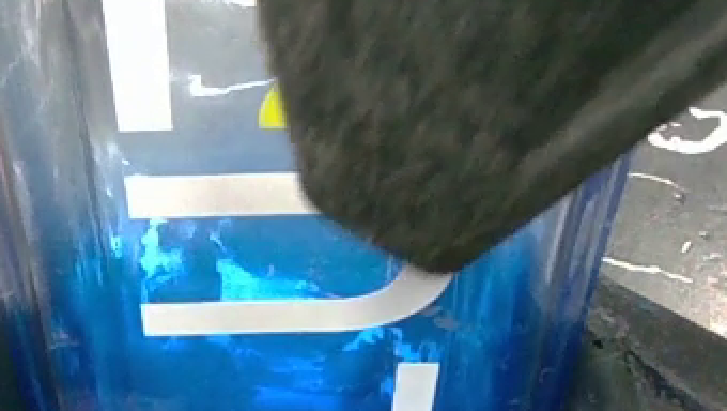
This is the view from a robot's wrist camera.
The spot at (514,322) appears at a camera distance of 9 cm.
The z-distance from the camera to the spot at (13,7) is 7 cm.
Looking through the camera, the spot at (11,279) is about 8 cm away.
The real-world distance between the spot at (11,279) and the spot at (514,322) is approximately 5 cm.
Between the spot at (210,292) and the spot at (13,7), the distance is 3 cm.
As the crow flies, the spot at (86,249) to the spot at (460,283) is 3 cm.
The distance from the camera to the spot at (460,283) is 9 cm.
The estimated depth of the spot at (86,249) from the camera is 8 cm.
